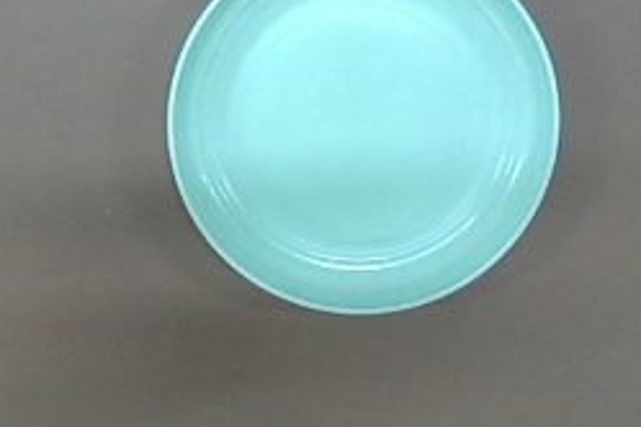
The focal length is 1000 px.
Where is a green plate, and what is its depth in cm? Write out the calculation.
Location: (364, 114)
Endpoints: (168, 122), (557, 122)
Apparent size = 557 - 168 = 389 px
Actual size: about 19.5 cm
Distance = focal length * actual size / apparent size = 1000 * 19.5 / 389 = 50.1 cm
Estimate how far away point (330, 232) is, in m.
0.529
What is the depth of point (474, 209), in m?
0.523
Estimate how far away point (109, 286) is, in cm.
54.4
